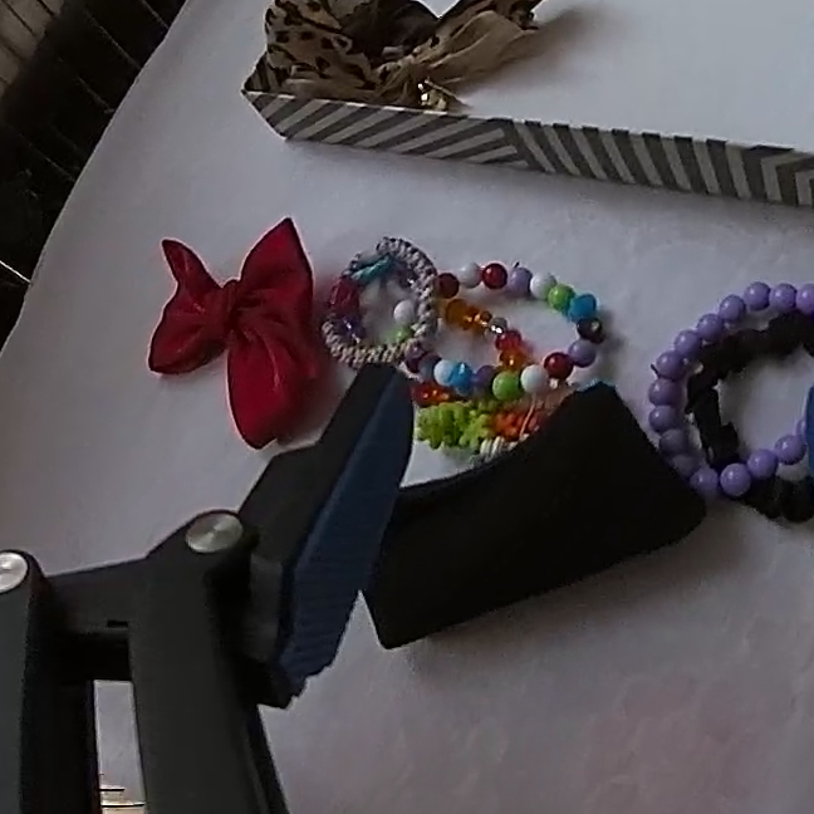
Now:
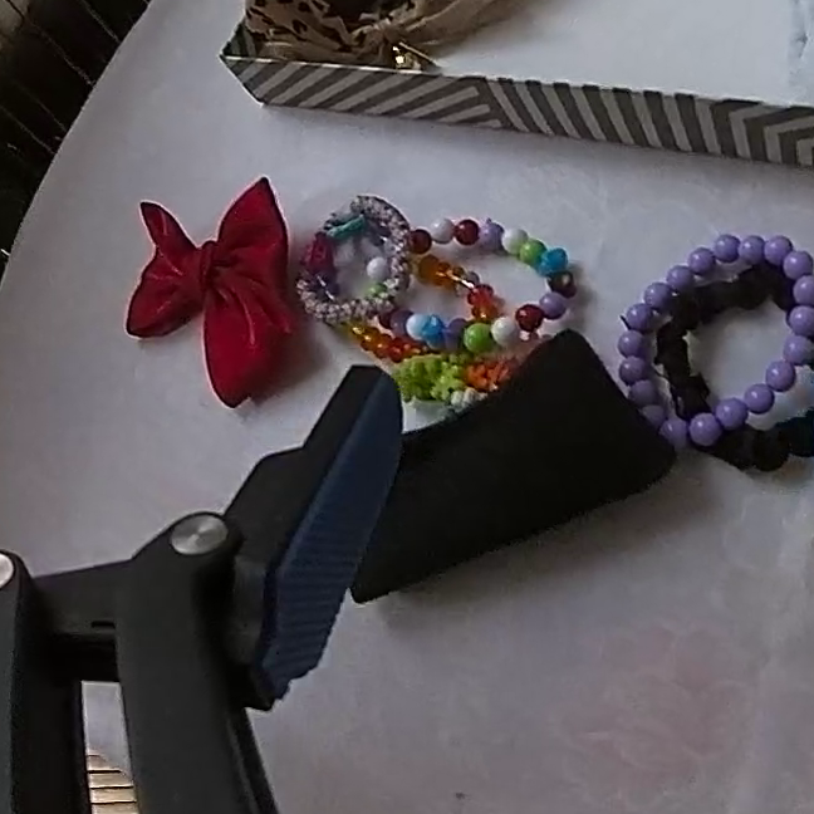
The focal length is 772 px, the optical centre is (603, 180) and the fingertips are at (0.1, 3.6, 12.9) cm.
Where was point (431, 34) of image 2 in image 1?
[456, 71]
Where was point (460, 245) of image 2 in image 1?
[487, 290]
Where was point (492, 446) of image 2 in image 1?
[520, 495]
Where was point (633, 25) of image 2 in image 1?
[661, 65]
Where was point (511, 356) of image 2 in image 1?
[540, 405]
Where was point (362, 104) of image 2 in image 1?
[386, 142]
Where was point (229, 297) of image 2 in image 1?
[253, 337]
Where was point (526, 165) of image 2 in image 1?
[553, 206]
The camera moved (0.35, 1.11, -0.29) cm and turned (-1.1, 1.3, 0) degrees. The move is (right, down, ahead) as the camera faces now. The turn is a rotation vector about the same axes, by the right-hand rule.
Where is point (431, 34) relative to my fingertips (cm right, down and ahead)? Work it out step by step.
Same point in image 1: (456, 71)
Lens distortion: too large to triangulate
Depth ~ 33.6 cm
Right of the camera ~ -7.7 cm
Down from the camera ~ -6.6 cm
Offset = (right, down, depth) - fingertips = (-7.7, -6.6, 33.6) - (0.1, 3.6, 12.9) = (-7.8, -10.2, 20.7) cm
Would the fingertips close on that exact spot? no
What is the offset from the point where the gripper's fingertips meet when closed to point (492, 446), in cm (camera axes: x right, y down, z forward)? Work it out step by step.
Same point in image 1: (520, 495)
Lens distortion: too large to triangulate
Depth ~ 20.4 cm
Right of the camera ~ -3.1 cm
Down from the camera ~ 7.4 cm
Offset = (right, down, depth) - fingertips = (-3.1, 7.4, 20.4) - (0.1, 3.6, 12.9) = (-3.2, 3.8, 7.5) cm
Would the fingertips close on that exact spot? no
